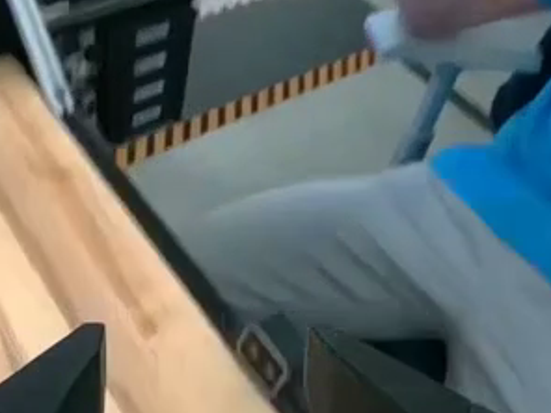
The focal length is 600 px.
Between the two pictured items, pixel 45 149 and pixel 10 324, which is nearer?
pixel 10 324

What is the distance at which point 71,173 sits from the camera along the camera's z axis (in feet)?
1.754

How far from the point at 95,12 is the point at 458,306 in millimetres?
552

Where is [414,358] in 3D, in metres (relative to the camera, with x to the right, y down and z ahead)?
(0.182, 0.206, 0.848)

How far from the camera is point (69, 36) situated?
0.662 meters

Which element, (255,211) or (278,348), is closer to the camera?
(278,348)

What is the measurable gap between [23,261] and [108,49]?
1.078ft

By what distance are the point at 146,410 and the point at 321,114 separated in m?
1.792

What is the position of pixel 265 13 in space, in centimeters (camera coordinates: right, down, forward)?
(-5.2, -73.2, 238.9)

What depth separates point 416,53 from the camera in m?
0.891

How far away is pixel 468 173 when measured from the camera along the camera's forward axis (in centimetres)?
89.1

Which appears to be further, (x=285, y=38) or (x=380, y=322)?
(x=285, y=38)

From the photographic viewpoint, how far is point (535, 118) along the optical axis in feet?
2.974

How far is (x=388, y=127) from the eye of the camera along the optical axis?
84.80 inches

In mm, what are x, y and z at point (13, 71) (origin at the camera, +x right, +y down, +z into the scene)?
(-273, -143, 604)

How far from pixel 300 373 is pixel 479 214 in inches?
20.06

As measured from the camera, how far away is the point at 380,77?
2.326 metres

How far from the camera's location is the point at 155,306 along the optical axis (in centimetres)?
46.8

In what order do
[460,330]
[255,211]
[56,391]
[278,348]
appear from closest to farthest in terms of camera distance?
[56,391] < [278,348] < [460,330] < [255,211]

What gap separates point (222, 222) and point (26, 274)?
411 mm

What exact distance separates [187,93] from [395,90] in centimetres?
157.4

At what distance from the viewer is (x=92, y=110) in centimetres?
75.6

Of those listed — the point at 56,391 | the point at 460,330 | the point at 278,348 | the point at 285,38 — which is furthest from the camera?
the point at 285,38
